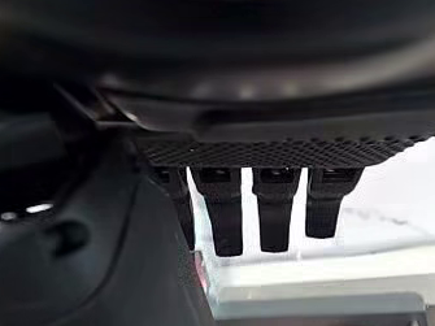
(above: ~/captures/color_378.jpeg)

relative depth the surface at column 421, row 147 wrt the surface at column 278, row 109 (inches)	14.4
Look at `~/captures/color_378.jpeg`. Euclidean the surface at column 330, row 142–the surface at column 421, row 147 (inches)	16.2
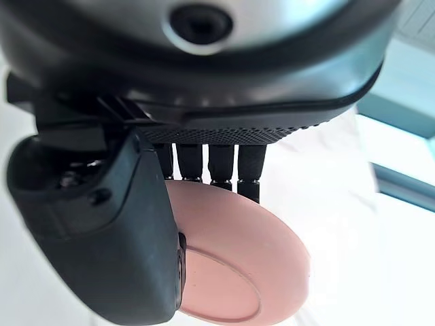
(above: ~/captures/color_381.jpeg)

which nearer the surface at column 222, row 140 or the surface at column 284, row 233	surface at column 222, row 140
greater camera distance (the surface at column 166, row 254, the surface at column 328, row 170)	surface at column 328, row 170
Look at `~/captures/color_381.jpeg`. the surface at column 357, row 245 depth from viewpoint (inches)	19.3
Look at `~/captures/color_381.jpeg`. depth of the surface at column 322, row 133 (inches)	23.7
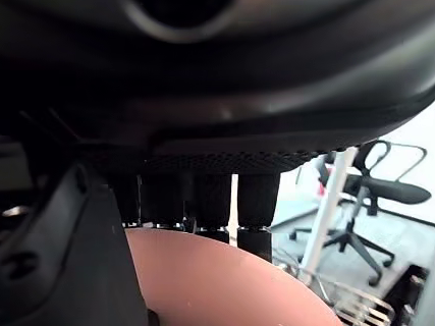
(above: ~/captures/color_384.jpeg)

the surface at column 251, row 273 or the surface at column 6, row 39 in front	surface at column 6, row 39
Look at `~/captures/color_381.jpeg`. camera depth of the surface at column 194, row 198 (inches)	4.4
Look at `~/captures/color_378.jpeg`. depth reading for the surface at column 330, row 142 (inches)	2.9
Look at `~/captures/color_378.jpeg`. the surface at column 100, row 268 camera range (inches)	2.1
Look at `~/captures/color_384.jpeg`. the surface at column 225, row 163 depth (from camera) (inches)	3.1
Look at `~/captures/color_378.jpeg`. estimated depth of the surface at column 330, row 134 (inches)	2.7
